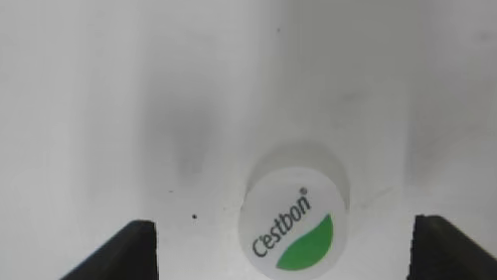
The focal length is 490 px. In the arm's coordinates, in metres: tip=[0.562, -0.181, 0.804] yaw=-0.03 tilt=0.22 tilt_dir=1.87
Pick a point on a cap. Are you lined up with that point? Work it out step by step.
Cap: pixel (294, 224)
Spot straight below the gripper: (288, 233)
Error right in the image ≈ 0.002 m
Error up in the image ≈ 0.003 m
Image right, in the arm's axes = (cos(yaw), sin(yaw)) = (cos(-0.03), sin(-0.03)) = (1.000, -0.030)
Image up, in the arm's axes = (-sin(yaw), cos(yaw)) = (0.030, 1.000)
Move = error right * image right + error up * image up = 0.002 * (1.000, -0.030) + 0.003 * (0.030, 1.000) = (0.002, 0.003) m
Goal = tip + move = (0.562, -0.181) + (0.002, 0.003) = (0.564, -0.178) m
Distance to move = sqrt(0.002^2 + 0.003^2) = 0.004 m
Lined up (within 0.02 m)? 0.004 < 0.02, so yes
